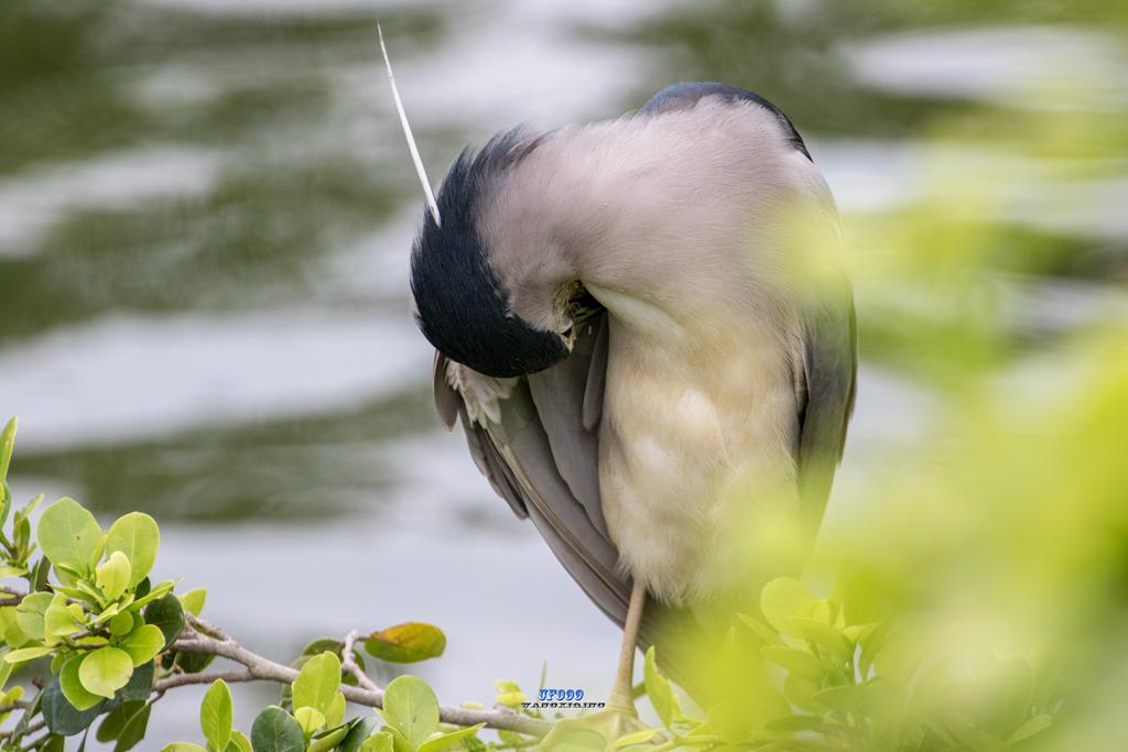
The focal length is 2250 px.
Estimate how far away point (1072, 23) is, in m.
0.634
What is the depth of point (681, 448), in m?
1.334
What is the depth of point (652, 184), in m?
1.236
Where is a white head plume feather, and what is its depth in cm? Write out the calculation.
Location: (408, 132)
Opposite edges: (376, 26), (436, 222)
Apparent span = sqrt((436 - 376)**2 + (222 - 26)**2) = 205 px
Physical span ~ 10.9 cm
Distance = focal length * physical span / apparent span = 2250 * 10.9 / 205 = 119.6 cm
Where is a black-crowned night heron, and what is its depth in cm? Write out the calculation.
Location: (646, 345)
Opposite edges: (622, 120), (627, 729)
Apparent span = sqrt((627 - 622)**2 + (729 - 120)**2) = 609 px
Physical span ~ 35.0 cm
Distance = focal length * physical span / apparent span = 2250 * 35.0 / 609 = 129.3 cm
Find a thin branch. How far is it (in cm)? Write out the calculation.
Location: (350, 695)
Opposite edges: (175, 644), (548, 732)
Apparent span = sqrt((548 - 175)**2 + (732 - 644)**2) = 383 px
Physical span ~ 16.9 cm
Distance = focal length * physical span / apparent span = 2250 * 16.9 / 383 = 99.3 cm
